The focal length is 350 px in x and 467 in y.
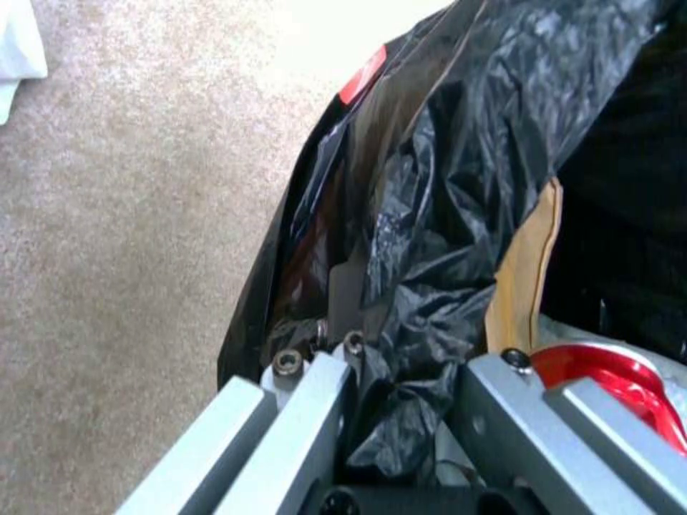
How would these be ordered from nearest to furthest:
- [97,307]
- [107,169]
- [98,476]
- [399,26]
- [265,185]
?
[98,476], [97,307], [107,169], [265,185], [399,26]

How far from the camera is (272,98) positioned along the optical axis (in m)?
0.498

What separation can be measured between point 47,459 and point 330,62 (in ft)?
1.703

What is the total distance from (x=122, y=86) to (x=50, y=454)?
0.998ft

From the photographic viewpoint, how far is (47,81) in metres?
0.380

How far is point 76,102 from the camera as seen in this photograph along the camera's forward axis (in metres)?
0.384

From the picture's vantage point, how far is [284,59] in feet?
1.767

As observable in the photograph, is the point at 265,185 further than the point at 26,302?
Yes

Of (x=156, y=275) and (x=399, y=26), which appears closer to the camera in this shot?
(x=156, y=275)

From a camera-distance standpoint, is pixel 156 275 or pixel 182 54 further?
pixel 182 54

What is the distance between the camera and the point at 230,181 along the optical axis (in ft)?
1.384

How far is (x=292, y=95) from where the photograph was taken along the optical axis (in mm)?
516

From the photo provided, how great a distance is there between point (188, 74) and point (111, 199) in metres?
0.170

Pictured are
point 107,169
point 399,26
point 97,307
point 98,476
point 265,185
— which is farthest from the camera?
point 399,26

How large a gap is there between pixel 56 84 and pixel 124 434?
30.1 centimetres

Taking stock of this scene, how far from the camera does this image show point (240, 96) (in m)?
0.476

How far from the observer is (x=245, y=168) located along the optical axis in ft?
1.433

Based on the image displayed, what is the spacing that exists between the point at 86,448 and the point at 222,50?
40.1cm

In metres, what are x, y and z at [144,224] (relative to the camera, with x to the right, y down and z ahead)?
(-0.208, -0.025, 0.364)

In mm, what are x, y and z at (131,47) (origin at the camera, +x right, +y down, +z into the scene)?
(-267, -198, 438)

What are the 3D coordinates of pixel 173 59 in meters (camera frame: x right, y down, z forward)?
(-0.222, -0.195, 0.457)

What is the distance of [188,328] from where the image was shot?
13.59 inches

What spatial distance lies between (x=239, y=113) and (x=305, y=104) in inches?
4.06
